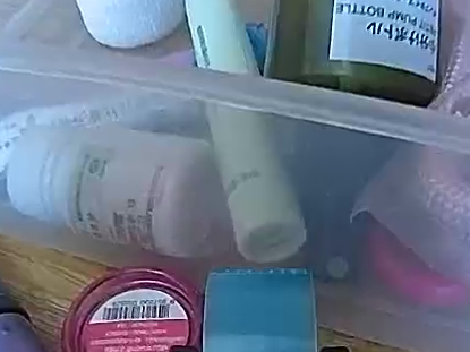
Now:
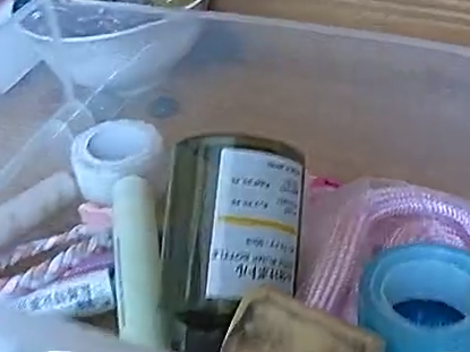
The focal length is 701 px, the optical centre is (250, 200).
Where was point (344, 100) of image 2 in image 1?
out of view
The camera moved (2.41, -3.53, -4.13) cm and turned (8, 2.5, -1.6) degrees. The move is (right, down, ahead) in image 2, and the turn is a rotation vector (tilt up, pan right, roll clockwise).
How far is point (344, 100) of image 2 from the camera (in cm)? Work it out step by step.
Same point in image 1: out of view, so can't triangulate
Depth by eye ≈ 27.2 cm
